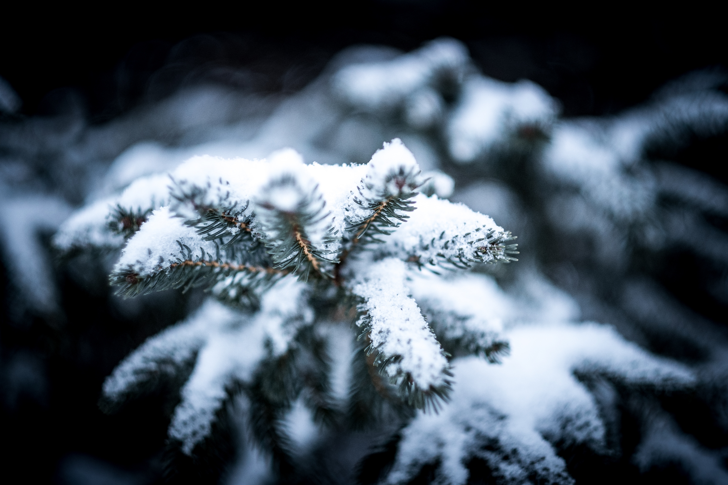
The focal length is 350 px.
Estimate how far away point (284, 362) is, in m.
0.210
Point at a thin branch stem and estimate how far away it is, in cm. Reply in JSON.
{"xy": [226, 267], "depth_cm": 18.7}
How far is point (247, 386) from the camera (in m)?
0.235
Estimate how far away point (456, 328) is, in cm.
20.2
